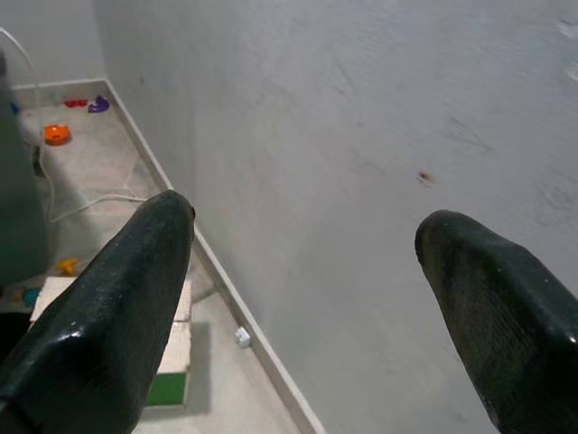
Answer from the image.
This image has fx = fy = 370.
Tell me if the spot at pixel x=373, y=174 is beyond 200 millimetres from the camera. yes
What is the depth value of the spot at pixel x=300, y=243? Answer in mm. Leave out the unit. 556
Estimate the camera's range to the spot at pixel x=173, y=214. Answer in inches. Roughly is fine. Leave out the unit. 3
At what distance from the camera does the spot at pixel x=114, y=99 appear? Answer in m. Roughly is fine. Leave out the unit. 1.29
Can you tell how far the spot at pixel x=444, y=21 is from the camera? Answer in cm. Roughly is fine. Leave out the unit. 28
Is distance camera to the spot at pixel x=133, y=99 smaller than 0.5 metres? no
